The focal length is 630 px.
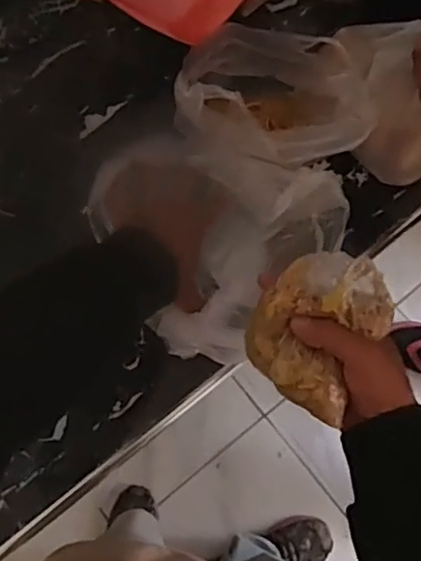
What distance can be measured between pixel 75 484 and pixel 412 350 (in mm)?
1004

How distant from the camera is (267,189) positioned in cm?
60.3

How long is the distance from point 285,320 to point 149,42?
0.46m

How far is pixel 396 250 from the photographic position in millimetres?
1527

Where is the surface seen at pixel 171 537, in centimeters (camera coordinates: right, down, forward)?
(-8.6, 55.4, 138.9)

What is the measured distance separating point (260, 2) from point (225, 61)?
14.4 cm

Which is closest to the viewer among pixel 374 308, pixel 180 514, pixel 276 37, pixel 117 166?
pixel 374 308

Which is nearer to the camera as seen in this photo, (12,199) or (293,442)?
(12,199)

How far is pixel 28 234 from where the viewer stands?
2.434 ft

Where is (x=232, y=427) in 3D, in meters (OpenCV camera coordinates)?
(0.047, 0.321, 1.408)

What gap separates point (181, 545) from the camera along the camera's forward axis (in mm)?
1385

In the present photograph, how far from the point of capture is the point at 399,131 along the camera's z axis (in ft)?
2.23

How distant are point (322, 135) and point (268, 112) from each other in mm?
94

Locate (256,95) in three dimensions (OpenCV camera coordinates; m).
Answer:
(0.055, -0.220, 0.740)

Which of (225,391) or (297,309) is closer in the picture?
(297,309)

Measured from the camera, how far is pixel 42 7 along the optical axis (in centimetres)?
79.7

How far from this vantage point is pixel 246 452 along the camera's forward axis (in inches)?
55.66

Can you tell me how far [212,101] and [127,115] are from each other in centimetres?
15.7

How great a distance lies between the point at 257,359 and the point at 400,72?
1.104 ft

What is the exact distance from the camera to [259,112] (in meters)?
0.74

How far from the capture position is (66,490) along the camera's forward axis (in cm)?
64.7

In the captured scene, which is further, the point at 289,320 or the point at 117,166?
the point at 117,166

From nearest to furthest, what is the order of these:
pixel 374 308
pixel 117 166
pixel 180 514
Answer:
pixel 374 308
pixel 117 166
pixel 180 514
